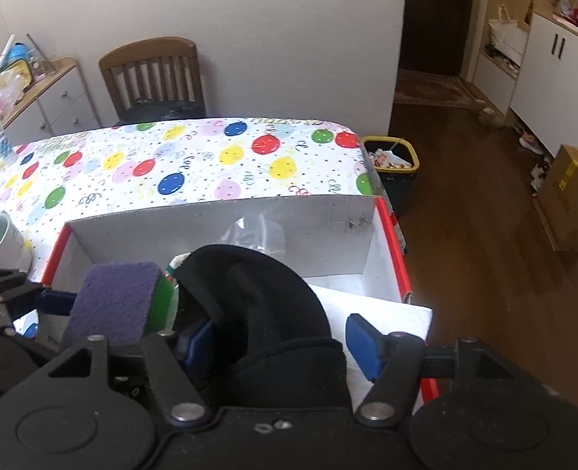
The image puts the black knit cap @ (256, 295) at a depth of 0.138 metres.
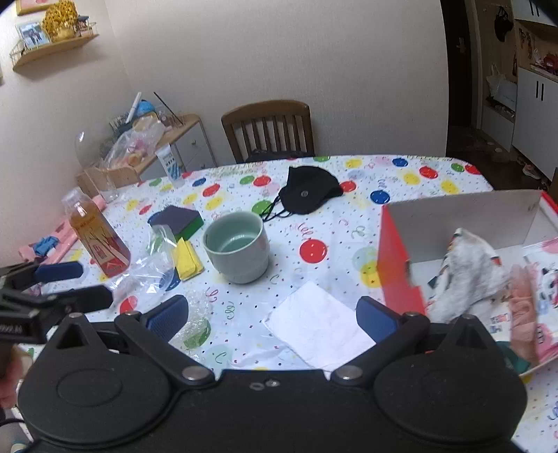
The image puts the white cloth @ (314, 329) at a depth of 0.287 metres.
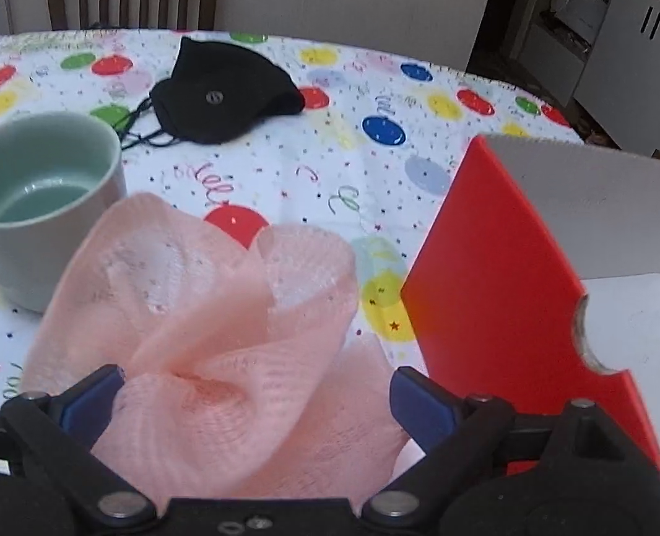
The image puts the green cup @ (36, 202) at a depth of 0.215 metres.
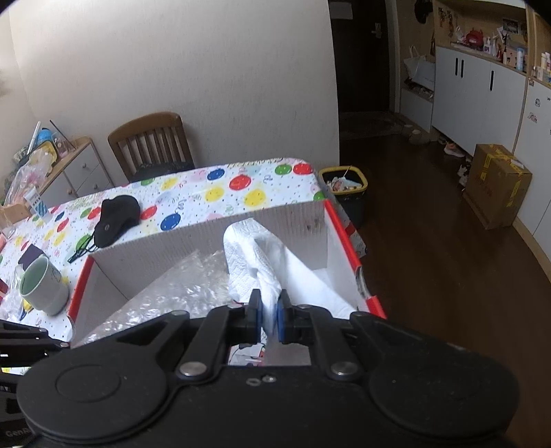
The image puts the white paper towel @ (253, 255) at a depth of 0.137 metres.
